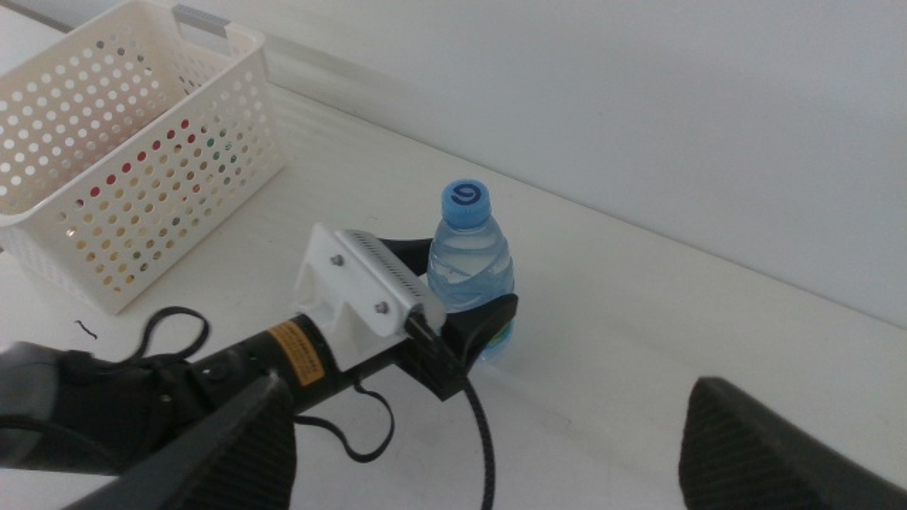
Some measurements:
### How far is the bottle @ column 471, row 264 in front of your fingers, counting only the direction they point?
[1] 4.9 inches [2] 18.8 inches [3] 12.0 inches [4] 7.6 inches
3

